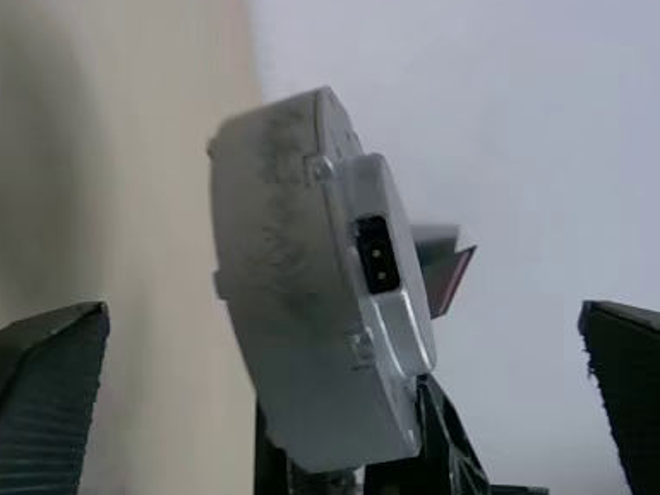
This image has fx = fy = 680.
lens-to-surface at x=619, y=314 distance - 3.7 inches
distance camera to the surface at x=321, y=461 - 4.3 inches
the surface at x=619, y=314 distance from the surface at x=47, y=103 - 7.1 inches
